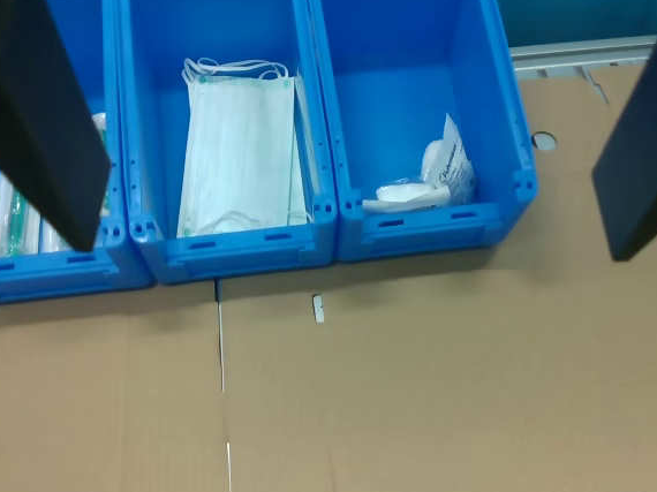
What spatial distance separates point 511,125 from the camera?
1.776 feet

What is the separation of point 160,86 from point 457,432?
41.3cm

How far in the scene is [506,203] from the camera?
1.829 ft

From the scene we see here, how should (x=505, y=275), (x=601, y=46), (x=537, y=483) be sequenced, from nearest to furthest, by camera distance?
1. (x=537, y=483)
2. (x=505, y=275)
3. (x=601, y=46)

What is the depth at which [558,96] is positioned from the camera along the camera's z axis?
2.421 ft

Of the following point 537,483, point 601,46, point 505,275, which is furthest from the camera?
point 601,46

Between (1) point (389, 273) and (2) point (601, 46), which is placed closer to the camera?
(1) point (389, 273)

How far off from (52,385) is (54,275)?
8.6cm

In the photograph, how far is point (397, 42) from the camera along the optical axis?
0.687 metres

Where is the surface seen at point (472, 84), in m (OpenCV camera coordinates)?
(0.127, -0.143, 0.632)

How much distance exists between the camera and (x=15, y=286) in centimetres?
55.9

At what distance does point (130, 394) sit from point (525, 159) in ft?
1.141

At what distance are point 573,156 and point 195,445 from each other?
440 mm

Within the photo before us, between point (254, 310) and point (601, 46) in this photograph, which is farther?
point (601, 46)

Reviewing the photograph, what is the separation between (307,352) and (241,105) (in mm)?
246

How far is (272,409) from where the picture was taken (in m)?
0.545

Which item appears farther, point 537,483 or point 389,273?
point 389,273

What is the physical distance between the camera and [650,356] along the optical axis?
57.3cm

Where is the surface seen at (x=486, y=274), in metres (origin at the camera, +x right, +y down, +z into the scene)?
(0.137, 0.025, 0.614)

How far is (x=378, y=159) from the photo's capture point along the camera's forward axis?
0.664 metres

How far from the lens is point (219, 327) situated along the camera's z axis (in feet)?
1.920

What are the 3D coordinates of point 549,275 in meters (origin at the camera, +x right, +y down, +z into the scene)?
(0.190, 0.026, 0.615)

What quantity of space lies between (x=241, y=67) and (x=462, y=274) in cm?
28.8
